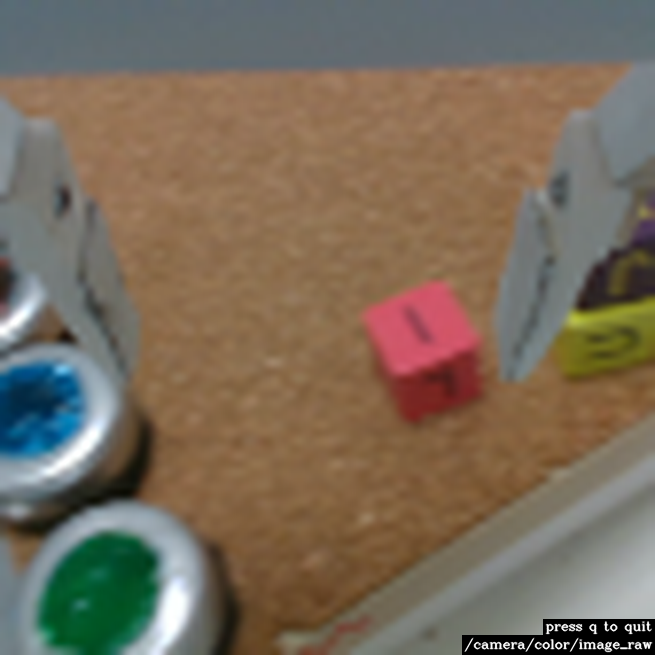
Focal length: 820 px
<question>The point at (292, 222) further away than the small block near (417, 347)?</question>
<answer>Yes.</answer>
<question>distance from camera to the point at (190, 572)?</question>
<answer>Its depth is about 0.269m.</answer>
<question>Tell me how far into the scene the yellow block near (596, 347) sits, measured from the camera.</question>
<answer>Somewhere near 0.310m.</answer>
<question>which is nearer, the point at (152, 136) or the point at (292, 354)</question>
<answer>Should be the point at (292, 354).</answer>
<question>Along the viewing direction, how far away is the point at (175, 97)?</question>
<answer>Looks like 0.468m.</answer>
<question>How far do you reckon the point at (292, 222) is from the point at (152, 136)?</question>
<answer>Estimated: 0.110m.</answer>
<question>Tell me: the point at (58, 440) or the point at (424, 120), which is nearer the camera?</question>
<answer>The closer one is the point at (58, 440).</answer>
